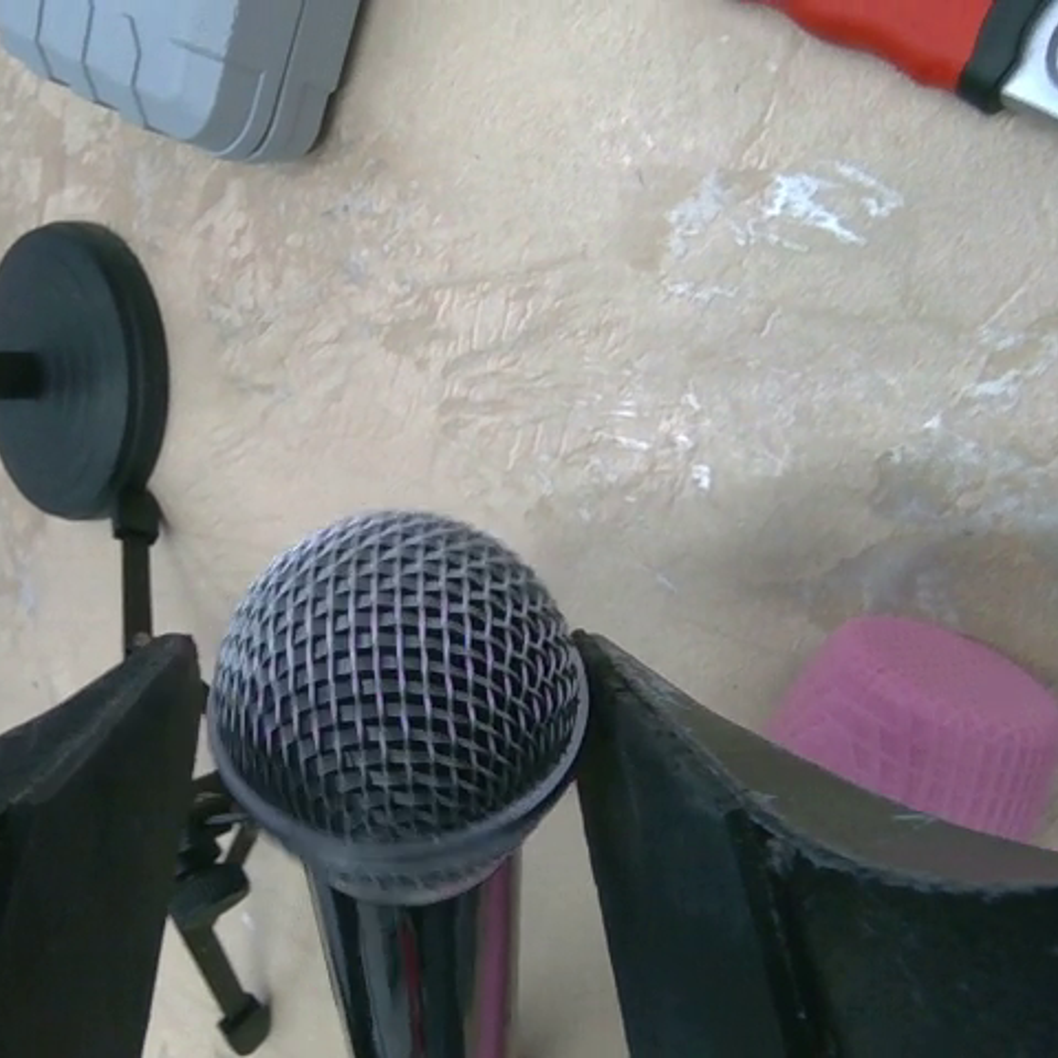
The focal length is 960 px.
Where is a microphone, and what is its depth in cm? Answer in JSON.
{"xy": [400, 699], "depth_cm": 11.1}
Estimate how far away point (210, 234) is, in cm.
30.1
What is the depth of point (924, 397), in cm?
17.4
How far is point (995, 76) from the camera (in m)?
0.15
